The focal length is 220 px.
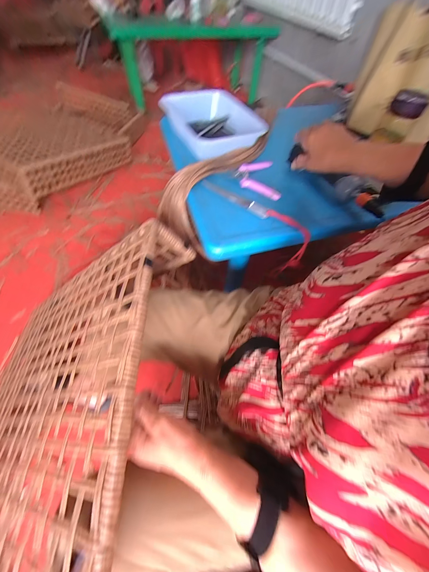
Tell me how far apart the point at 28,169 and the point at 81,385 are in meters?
1.020

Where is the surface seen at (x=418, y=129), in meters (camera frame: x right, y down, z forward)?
(0.624, -0.480, 0.662)

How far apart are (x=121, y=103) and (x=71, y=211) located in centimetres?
116.4

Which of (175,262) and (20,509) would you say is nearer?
(20,509)

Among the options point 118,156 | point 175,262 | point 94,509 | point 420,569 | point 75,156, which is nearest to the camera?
point 420,569

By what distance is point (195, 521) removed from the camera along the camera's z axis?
0.841ft

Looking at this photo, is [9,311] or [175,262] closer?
[175,262]

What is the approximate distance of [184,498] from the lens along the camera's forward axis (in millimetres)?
264

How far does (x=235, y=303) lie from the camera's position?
0.449 metres

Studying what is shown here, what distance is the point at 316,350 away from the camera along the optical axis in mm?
224

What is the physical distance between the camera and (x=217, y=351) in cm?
41.0

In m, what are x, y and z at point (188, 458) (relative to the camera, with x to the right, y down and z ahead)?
(-0.030, 0.201, 0.253)

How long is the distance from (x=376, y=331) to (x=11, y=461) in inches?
22.55

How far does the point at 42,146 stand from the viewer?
40.12 inches

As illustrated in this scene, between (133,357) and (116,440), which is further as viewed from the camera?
(133,357)

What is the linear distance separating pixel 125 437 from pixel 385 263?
1.069 feet

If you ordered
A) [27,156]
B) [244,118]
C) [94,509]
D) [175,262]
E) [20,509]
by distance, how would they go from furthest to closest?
[27,156] → [244,118] → [175,262] → [20,509] → [94,509]

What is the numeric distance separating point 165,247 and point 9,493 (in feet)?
1.602

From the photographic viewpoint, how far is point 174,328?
15.77 inches

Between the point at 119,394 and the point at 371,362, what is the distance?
27.1 cm

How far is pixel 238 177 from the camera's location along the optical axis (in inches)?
22.05

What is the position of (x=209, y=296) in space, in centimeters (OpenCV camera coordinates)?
(-0.9, 2.1, 44.6)

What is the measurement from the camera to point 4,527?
0.300 metres
